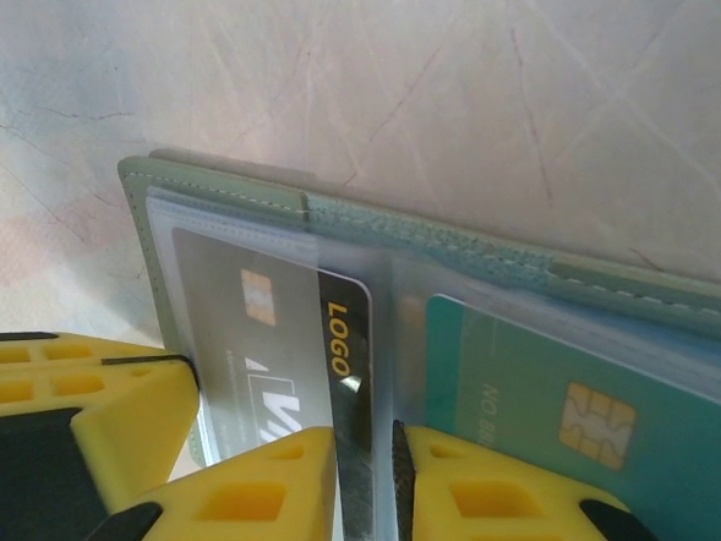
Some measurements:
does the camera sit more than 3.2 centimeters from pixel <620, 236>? yes
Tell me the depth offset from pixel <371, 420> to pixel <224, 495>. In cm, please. -2.5 centimeters
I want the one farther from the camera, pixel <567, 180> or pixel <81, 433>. pixel <81, 433>
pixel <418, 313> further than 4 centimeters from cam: yes
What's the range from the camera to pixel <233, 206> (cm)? 9.9 centimeters
